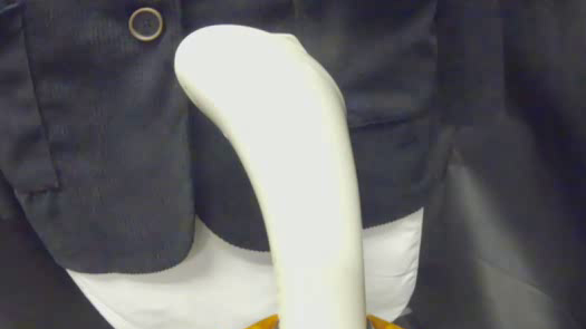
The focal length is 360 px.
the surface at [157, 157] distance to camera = 0.166 meters.
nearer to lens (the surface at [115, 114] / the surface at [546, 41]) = The surface at [115, 114].
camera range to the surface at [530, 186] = 0.509 meters.
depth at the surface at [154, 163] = 0.167 meters.
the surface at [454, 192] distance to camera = 0.717 meters.
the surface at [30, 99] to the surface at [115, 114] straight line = 0.055 meters.
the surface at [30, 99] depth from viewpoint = 0.148 meters.
